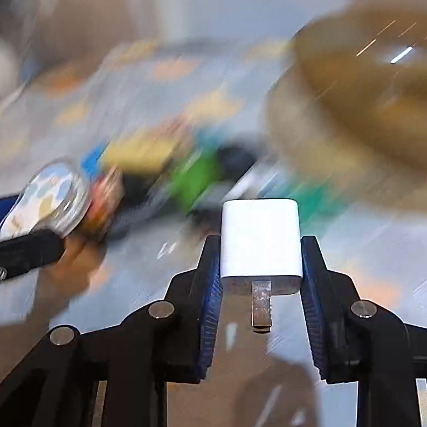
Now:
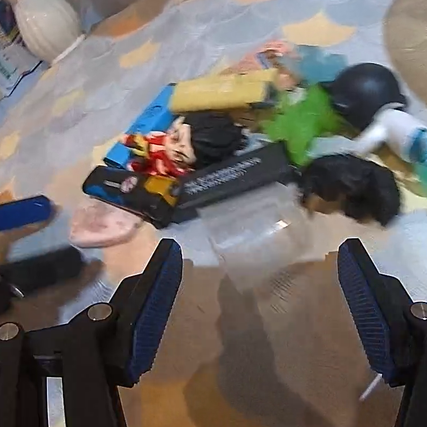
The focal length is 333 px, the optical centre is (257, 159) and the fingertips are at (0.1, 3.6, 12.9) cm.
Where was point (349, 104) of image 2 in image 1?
[230, 163]
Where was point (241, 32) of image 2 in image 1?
[157, 103]
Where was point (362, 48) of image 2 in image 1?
[248, 120]
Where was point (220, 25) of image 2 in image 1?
[142, 95]
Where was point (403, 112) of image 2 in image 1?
[271, 166]
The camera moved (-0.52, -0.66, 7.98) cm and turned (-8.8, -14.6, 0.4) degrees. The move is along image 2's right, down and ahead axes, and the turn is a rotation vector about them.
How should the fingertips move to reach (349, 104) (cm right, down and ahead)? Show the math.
Match in image 1: (230, 163)
Lens distortion: too large to triangulate
Estimated depth ~ 15.8 cm
Right of the camera ~ 4.5 cm
Down from the camera ~ -2.7 cm
Offset = (right, down, depth) - fingertips = (4.5, -2.7, 15.8) - (0.1, 3.6, 12.9) = (4.4, -6.3, 2.9) cm
If I closed now, would that point be between the fingertips? no
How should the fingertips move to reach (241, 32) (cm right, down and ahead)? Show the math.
Match in image 1: (157, 103)
Lens distortion: too large to triangulate
Estimated depth ~ 26.4 cm
Right of the camera ~ -1.4 cm
Down from the camera ~ -10.7 cm
Offset = (right, down, depth) - fingertips = (-1.4, -10.7, 26.4) - (0.1, 3.6, 12.9) = (-1.5, -14.3, 13.5) cm
If I closed now, would that point be between the fingertips? no
